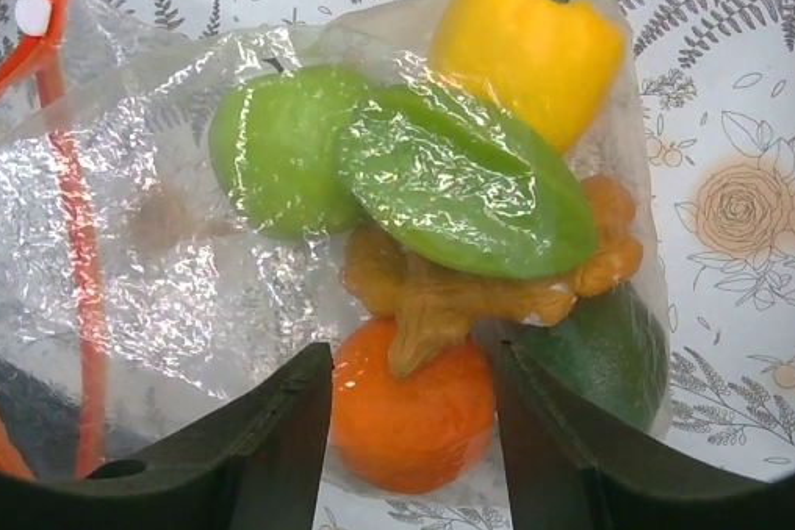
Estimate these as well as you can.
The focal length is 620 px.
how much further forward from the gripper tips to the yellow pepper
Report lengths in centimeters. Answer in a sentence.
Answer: The yellow pepper is 11.8 cm ahead.
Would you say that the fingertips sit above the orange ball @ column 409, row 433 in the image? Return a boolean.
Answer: True.
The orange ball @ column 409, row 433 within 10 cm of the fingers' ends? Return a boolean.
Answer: true
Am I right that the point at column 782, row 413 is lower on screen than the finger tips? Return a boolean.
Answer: True.
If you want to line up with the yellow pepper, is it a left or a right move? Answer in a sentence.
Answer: I'm going with right.
